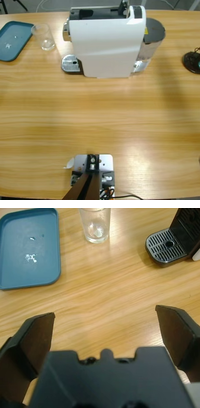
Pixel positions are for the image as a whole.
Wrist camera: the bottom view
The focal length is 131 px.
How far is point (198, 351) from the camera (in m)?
0.075
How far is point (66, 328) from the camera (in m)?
0.291
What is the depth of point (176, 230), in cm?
29.3
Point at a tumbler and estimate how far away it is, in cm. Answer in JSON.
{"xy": [95, 226], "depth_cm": 29.0}
